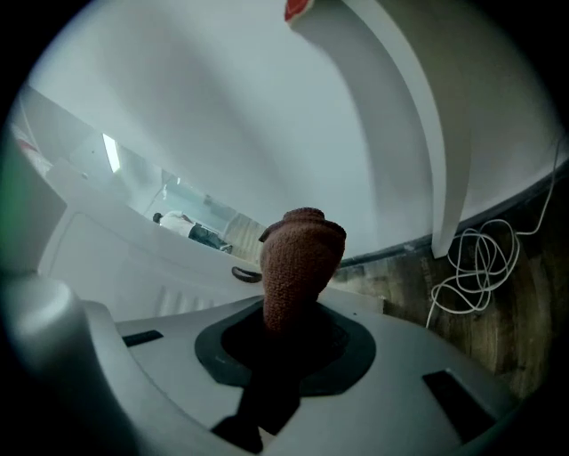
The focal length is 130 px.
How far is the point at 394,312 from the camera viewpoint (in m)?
0.397

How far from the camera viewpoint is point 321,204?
300 millimetres

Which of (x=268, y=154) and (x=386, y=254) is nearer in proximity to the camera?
(x=268, y=154)

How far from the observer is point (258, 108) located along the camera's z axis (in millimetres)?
150

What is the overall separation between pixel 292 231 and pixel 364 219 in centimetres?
30.9

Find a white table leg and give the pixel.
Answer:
[427,134]

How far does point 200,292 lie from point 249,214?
0.288 m

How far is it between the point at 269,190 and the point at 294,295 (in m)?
0.249

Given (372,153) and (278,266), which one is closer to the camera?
(278,266)

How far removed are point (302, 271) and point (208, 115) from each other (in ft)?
0.851

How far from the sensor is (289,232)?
0.283 feet

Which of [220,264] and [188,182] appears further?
[188,182]

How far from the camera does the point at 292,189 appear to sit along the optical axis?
27.4cm

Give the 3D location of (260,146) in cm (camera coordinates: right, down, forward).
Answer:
(-4.7, -14.2, 20.1)

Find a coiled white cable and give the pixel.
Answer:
[471, 268]

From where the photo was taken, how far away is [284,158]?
8.50 inches

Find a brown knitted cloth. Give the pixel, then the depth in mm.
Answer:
(301, 254), 78 mm

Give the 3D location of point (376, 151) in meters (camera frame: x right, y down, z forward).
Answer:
(0.144, -0.129, 0.177)

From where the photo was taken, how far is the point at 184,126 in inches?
6.55

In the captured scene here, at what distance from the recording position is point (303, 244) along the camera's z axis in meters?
0.080
